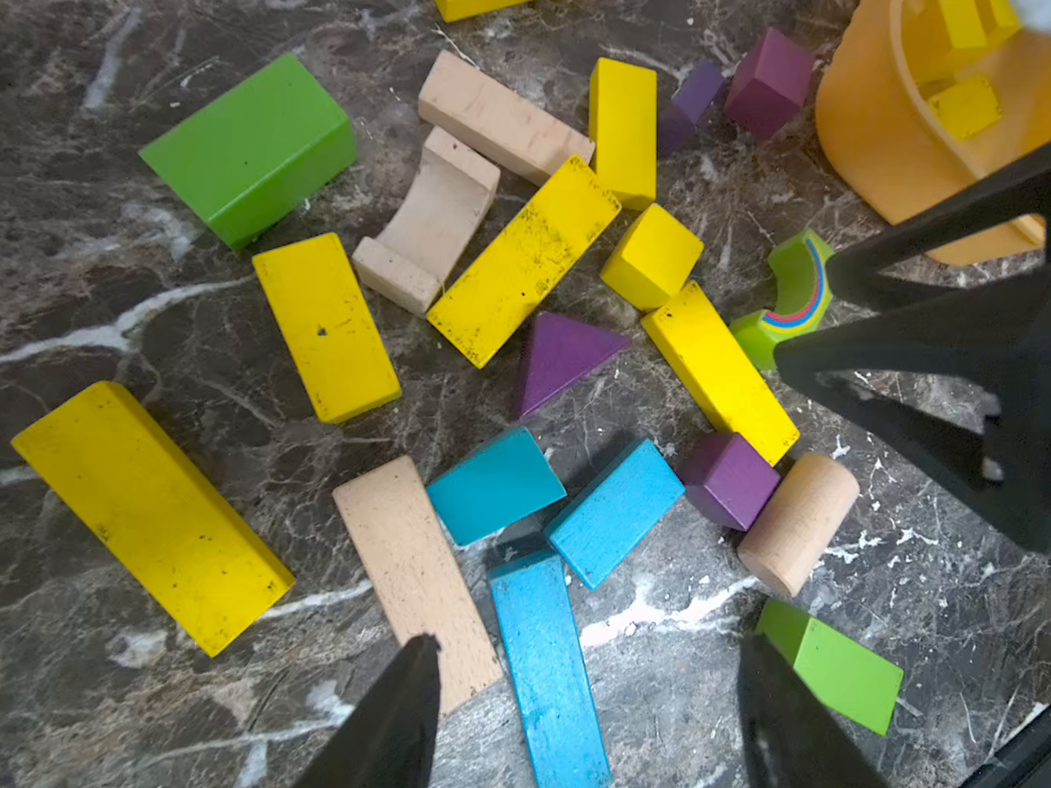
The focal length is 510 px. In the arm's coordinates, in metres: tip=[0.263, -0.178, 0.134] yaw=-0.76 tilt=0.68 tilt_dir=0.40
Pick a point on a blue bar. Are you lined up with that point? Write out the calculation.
Blue bar: pixel (547, 677)
Where the gripper would land if lowered vertically: (495, 548)
Offset right in the image ~ 0.019 m
Offset up in the image ~ -0.045 m
Image right, in the arm's axes = (cos(yaw), sin(yaw)) = (cos(-0.76), sin(-0.76)) = (0.725, -0.689)
Image up, in the arm's axes = (-sin(yaw), cos(yaw)) = (0.689, 0.725)
Move = offset right * image right + offset up * image up = 0.019 * (0.725, -0.689) + (-0.045) * (0.689, 0.725) = (-0.017, -0.046) m
Goal = tip + move = (0.263, -0.178) + (-0.017, -0.046) = (0.246, -0.224) m
Length of the move = sqrt((-0.017)**2 + (-0.046)**2) = 0.049 m
Lined up (within 0.02 m)? 0.049 >= 0.02, so no
